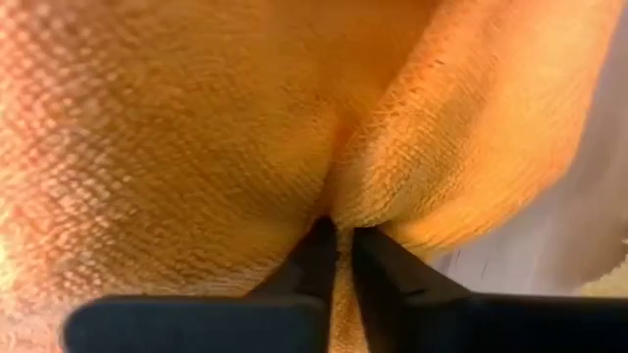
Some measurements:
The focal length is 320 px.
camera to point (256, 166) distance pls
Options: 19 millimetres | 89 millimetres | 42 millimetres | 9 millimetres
89 millimetres
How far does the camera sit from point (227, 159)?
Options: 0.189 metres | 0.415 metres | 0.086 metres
0.086 metres
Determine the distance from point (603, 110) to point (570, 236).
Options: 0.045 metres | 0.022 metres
0.045 metres
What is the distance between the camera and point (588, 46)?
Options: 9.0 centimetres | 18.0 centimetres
9.0 centimetres
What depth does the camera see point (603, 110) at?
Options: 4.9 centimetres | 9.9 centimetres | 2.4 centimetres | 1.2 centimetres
9.9 centimetres
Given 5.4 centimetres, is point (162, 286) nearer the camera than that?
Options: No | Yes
No
